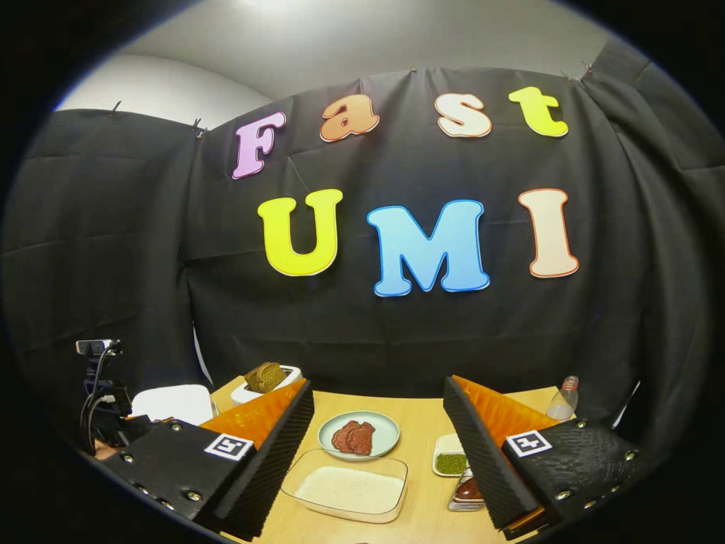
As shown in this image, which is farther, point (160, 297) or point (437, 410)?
point (160, 297)

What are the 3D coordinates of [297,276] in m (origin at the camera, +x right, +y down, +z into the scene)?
(-0.220, 0.018, 0.846)

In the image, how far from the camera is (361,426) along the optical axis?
1.780 feet

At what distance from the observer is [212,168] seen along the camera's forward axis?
0.912 meters

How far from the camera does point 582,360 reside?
569 mm

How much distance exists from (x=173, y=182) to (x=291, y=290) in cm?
79.1

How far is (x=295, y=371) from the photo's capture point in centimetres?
63.0

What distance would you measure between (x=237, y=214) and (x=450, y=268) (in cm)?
79.7

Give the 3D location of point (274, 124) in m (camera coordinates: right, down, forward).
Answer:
(-0.367, -0.674, 0.836)

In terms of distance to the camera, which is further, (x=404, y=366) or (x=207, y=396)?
(x=404, y=366)

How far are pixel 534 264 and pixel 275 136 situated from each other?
106.3cm

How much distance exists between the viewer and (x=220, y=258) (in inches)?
35.95

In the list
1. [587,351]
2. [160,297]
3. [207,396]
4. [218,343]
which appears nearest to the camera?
[207,396]

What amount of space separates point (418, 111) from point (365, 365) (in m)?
1.013

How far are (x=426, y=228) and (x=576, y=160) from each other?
638 mm

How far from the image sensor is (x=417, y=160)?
28.81 inches

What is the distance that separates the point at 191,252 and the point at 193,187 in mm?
346

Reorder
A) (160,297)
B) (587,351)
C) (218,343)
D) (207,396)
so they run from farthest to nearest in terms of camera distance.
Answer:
(218,343) → (160,297) → (587,351) → (207,396)

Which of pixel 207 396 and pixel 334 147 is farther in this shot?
pixel 334 147

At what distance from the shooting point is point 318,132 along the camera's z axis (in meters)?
0.809

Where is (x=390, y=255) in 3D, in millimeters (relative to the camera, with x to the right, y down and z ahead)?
(85, -57, 765)

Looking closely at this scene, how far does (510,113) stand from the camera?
636 mm

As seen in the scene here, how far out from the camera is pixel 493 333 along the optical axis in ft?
2.256
